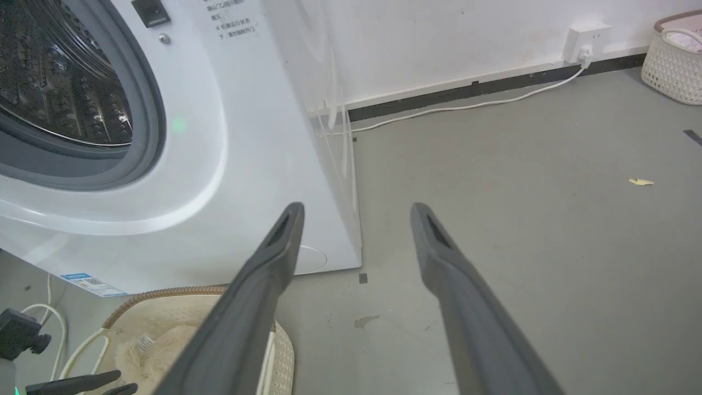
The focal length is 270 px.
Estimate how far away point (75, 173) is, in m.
0.36
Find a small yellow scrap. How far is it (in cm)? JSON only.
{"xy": [637, 181], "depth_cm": 53.5}
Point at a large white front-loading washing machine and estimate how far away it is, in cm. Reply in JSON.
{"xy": [174, 119], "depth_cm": 28.8}
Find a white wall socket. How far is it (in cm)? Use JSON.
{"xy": [586, 34], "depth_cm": 68.3}
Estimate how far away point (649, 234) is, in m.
0.46
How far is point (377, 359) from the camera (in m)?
0.44
